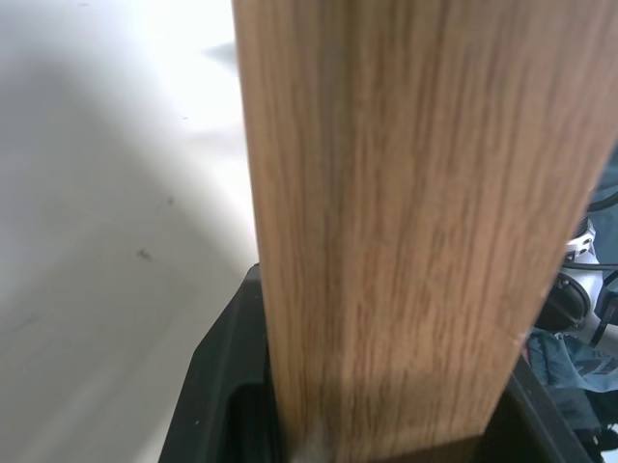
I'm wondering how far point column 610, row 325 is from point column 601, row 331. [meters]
Just about 0.010 m.
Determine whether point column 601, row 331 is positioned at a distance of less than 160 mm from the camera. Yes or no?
no
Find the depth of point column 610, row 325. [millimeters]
It's roughly 345 mm from the lens.
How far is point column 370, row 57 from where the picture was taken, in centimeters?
That's 4.4 cm.
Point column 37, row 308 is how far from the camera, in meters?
Estimated at 0.139 m.
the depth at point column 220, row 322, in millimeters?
Point column 220, row 322 sits about 71 mm away.
